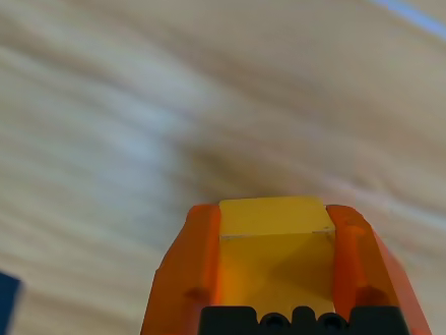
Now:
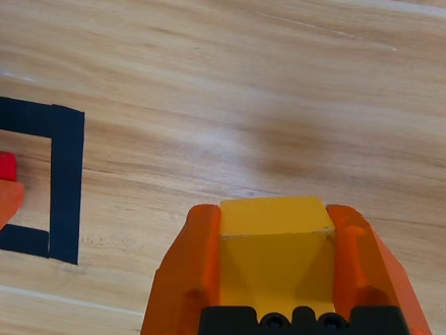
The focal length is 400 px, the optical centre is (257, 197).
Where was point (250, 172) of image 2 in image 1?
out of view
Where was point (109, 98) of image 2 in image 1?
[63, 267]
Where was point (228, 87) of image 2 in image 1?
hidden
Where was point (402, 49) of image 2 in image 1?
[434, 264]
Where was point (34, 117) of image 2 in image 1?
out of view
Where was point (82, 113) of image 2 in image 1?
[20, 279]
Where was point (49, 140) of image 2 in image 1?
out of view
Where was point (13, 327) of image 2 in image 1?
out of view
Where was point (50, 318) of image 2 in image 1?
out of view
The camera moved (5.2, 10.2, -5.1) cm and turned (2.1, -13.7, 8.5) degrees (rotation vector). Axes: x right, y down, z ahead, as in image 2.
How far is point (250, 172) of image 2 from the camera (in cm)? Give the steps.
Same point in image 1: out of view, so can't triangulate
Depth ≈ 23.9 cm
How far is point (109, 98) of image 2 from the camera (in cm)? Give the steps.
Same point in image 1: (63, 267)
Lens distortion: small
Corrected for the turn = (63, 267) rotated by (-2.1, 13.7, -8.5) degrees = (182, 295)
Shift in y = 295 − 98 = 197 px
Pixels from centre = 295 − 197 = 98 px
Depth = (focal length × move down − pixels from centre × move ahead) ÷ shift = (400 × 10.2 − 98 × (-5.1)) ÷ 197 = (4080 − (-499.8)) ÷ 197 = 4579.8 ÷ 197 = 23.2 cm
